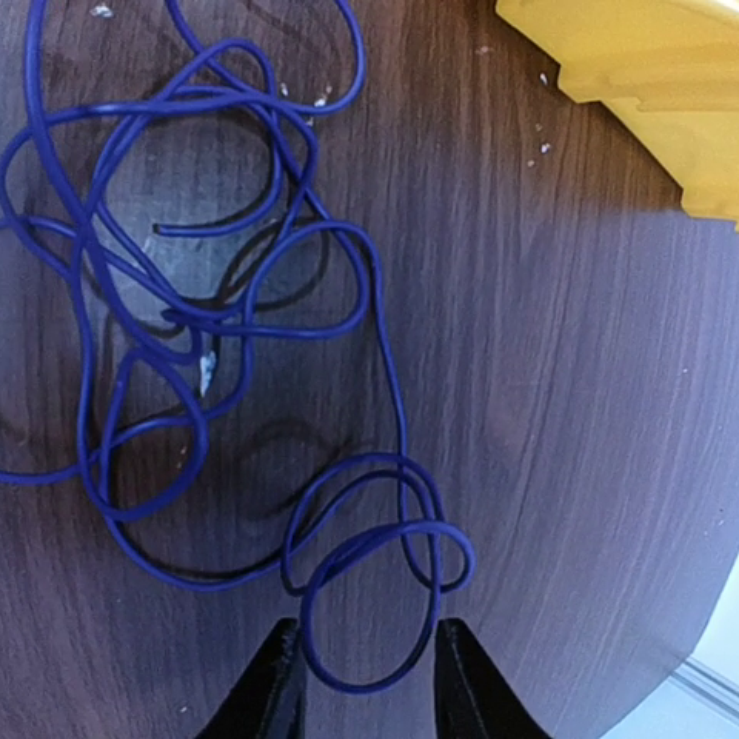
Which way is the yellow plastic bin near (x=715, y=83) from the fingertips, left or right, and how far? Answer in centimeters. Right 8.2 cm
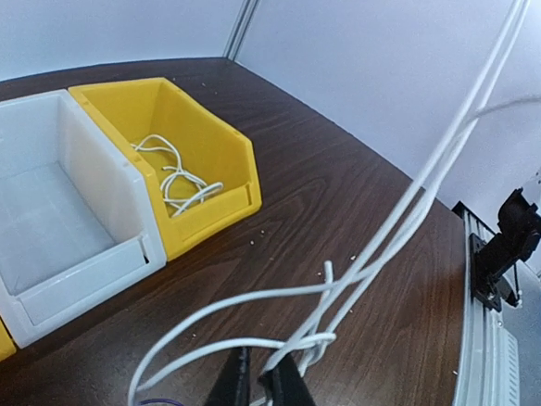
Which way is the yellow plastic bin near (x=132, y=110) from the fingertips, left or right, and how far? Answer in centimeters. Left 14.0 cm
